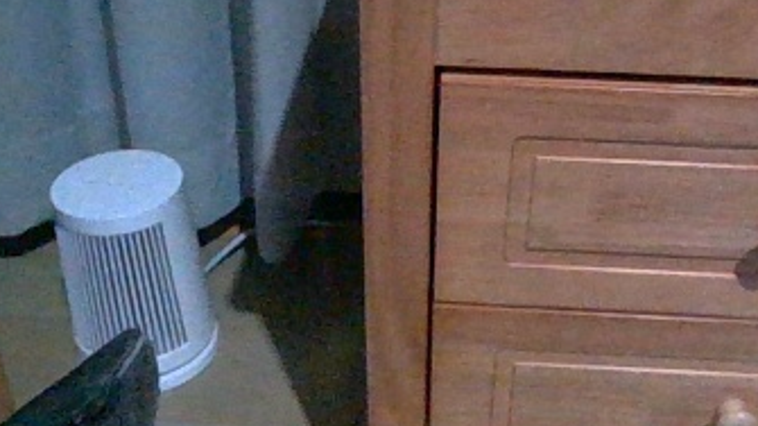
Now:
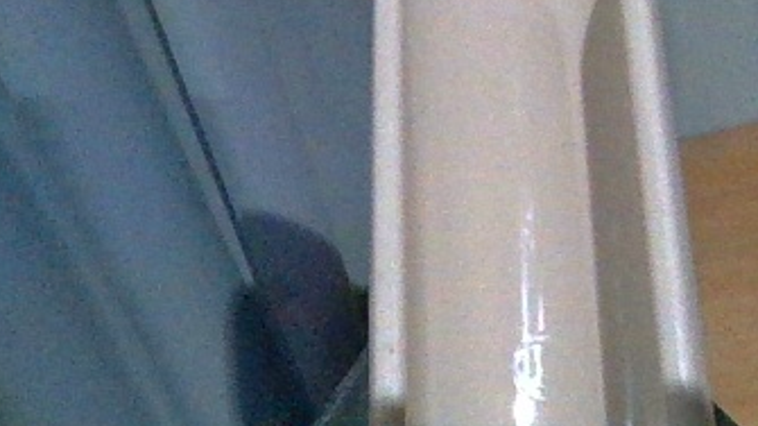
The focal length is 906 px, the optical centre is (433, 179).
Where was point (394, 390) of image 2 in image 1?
moved
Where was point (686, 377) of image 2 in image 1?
moved
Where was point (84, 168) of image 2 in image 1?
out of view
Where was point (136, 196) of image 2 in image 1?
out of view
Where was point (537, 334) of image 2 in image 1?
out of view
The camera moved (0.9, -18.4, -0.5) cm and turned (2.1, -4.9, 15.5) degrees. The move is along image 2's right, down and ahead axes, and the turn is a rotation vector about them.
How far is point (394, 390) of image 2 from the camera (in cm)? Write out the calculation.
Same point in image 1: it moved, so can't triangulate
Depth ~ 7.7 cm
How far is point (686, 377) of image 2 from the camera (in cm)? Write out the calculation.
Same point in image 1: it moved, so can't triangulate
Depth ~ 7.5 cm
